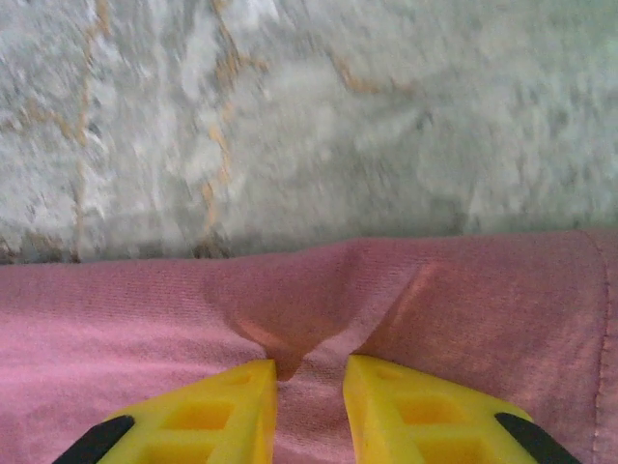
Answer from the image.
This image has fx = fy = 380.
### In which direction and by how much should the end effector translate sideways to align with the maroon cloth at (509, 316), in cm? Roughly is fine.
4 cm to the right

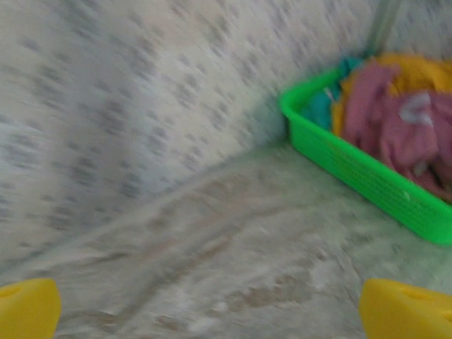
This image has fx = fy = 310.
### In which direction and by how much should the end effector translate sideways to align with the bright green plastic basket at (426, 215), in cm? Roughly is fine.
29 cm to the right

